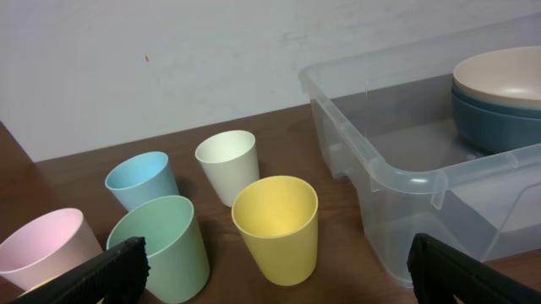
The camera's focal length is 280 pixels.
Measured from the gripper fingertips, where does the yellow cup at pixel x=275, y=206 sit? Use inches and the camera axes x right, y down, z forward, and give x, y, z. (0.2, 0.8, 7.4)
